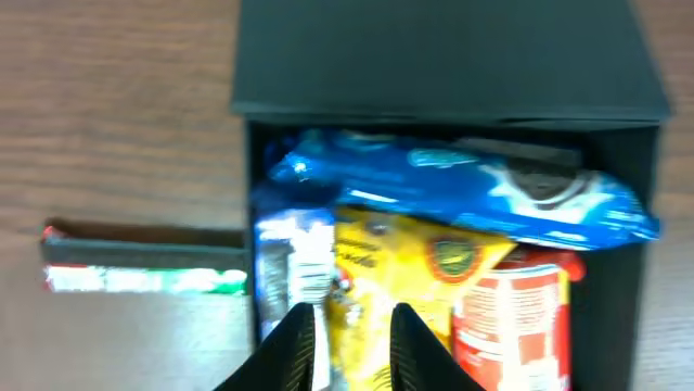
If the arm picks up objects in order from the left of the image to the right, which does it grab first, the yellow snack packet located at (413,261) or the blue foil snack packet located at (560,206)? The yellow snack packet.
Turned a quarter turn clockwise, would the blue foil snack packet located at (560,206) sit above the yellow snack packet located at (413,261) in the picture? No.
